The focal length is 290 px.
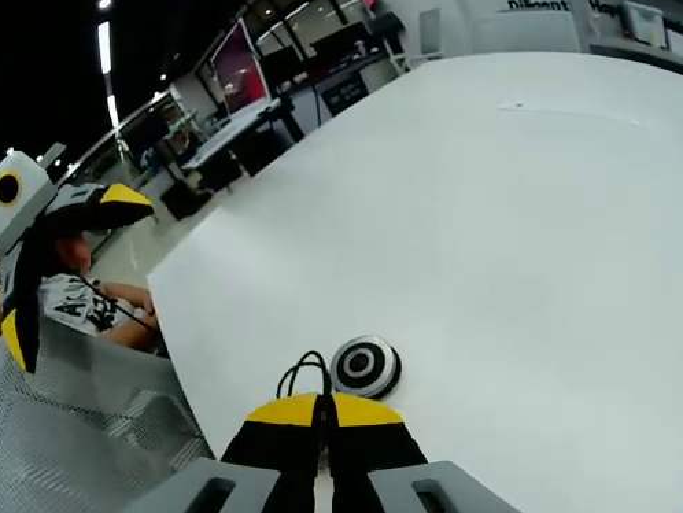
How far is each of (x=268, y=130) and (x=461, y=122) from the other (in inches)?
87.90

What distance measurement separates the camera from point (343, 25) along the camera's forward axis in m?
2.677

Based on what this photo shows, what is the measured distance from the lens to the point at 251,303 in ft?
0.943

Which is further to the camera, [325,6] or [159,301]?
[325,6]

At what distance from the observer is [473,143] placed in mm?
339

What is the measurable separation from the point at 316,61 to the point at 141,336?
8.881 feet

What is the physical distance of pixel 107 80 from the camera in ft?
8.398

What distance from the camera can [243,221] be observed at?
45.4 cm

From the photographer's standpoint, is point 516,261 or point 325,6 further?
point 325,6

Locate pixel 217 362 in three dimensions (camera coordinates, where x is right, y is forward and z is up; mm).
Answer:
(-115, 243, -101)

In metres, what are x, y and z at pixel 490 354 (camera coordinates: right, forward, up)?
(0.092, 0.155, -0.061)

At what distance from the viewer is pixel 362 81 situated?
2009 mm

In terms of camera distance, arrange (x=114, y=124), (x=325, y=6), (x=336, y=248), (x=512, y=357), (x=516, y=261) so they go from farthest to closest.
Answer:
1. (x=114, y=124)
2. (x=325, y=6)
3. (x=336, y=248)
4. (x=516, y=261)
5. (x=512, y=357)

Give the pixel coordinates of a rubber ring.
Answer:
(298, 375)

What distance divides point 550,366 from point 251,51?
0.749 m

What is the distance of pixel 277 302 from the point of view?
27.2 cm

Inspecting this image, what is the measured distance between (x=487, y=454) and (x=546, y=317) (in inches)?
3.67

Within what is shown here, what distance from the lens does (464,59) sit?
0.786 meters
